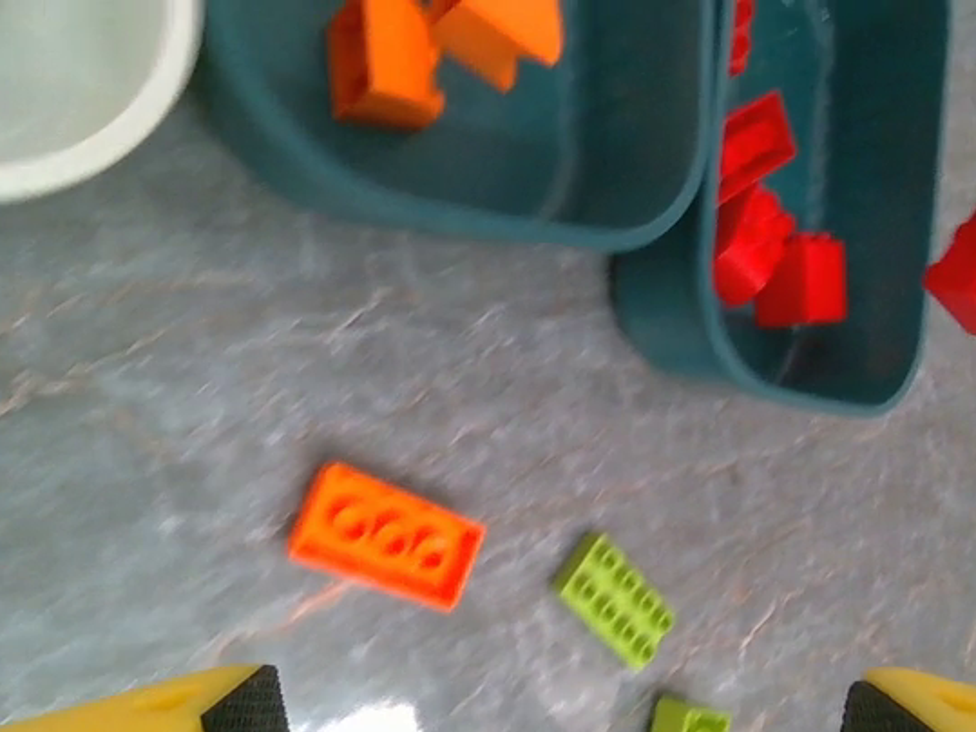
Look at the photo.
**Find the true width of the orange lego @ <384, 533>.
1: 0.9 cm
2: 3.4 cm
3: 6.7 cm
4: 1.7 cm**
2

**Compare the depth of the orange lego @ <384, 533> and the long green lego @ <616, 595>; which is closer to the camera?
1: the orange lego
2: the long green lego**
1

